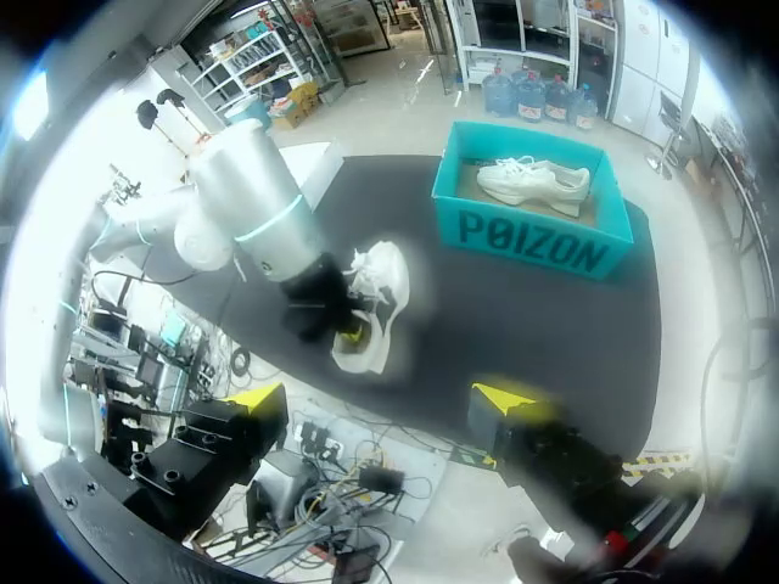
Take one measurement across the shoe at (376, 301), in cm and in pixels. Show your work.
Actual span ≈ 26.9 cm
Opposite edges: (375, 371), (378, 242)
Span in the image = √((378 - 375)² + (371 - 242)²) = 129 px
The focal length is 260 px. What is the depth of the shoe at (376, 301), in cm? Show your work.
Distance = focal length · actual span / span in the image = 260 · 26.9 / 129 = 54.2 cm
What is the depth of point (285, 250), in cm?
26.9
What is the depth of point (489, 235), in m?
0.469
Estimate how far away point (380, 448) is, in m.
1.019
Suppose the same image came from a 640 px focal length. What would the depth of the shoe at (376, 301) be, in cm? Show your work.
Distance = focal length · actual span / span in the image = 640 · 26.9 / 129 = 133.5 cm
